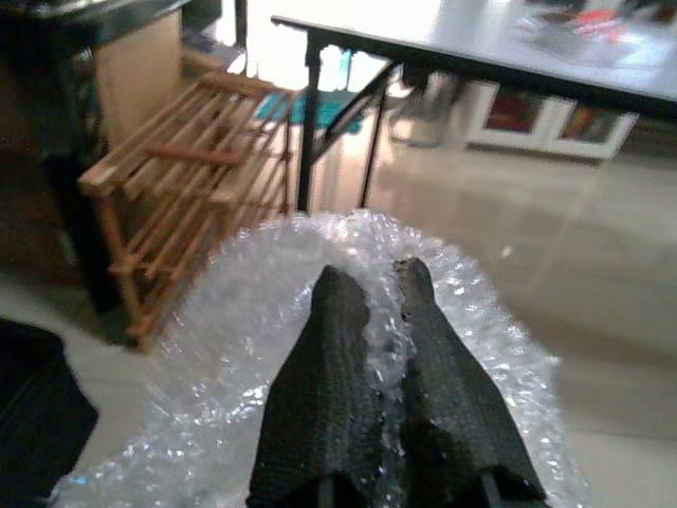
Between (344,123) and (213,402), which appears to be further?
(344,123)

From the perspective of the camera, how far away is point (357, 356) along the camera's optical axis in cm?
6.5

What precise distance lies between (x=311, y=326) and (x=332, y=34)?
0.58 meters

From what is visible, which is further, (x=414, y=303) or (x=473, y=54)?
(x=473, y=54)

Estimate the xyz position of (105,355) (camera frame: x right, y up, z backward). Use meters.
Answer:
(-0.512, -0.230, -0.939)

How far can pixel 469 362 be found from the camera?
67 millimetres

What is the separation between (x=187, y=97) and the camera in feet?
3.14

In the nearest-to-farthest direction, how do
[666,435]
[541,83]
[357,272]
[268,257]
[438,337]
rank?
[438,337]
[357,272]
[268,257]
[541,83]
[666,435]

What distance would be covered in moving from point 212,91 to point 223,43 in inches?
14.45

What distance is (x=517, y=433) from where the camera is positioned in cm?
6.1

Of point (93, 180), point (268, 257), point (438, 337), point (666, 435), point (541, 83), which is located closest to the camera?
point (438, 337)

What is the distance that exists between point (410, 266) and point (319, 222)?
0.03m

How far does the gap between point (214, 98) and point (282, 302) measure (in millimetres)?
933

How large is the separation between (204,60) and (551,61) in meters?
0.94

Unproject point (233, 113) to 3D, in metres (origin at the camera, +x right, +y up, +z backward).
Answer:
(-0.231, 0.303, -0.944)

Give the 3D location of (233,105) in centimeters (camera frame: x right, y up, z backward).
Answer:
(-23.1, 32.2, -94.5)

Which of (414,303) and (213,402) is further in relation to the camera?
(213,402)

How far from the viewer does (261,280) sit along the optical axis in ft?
0.39

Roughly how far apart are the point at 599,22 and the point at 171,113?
774mm

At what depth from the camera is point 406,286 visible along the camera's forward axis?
84 millimetres

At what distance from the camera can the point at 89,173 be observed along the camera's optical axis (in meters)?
0.67

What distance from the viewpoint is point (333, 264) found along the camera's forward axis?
9.7cm

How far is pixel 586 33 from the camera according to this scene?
1.841 feet
